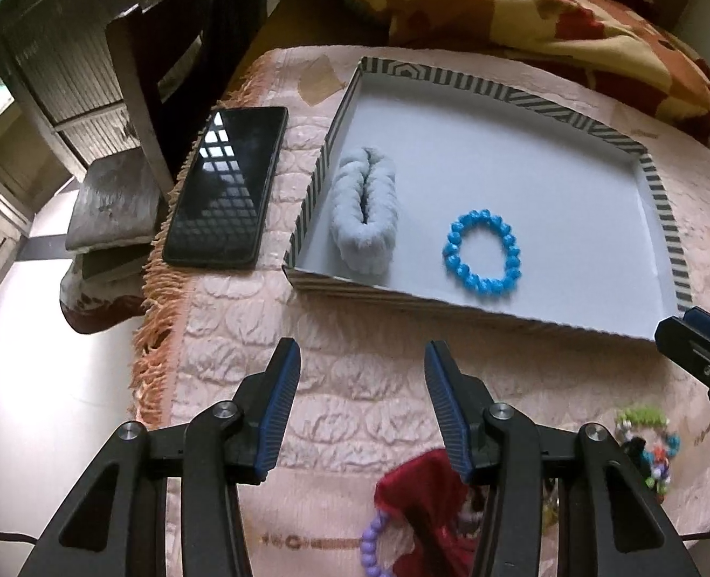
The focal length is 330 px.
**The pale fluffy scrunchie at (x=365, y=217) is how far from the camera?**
Approx. 18.2 cm

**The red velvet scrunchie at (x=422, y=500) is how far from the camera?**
Approx. 13.9 cm

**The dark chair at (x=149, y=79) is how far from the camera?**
Approx. 24.1 cm

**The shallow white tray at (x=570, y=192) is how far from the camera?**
Approx. 24.3 cm

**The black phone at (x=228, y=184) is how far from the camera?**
Approx. 23.2 cm

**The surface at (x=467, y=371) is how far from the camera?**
Approx. 19.5 cm

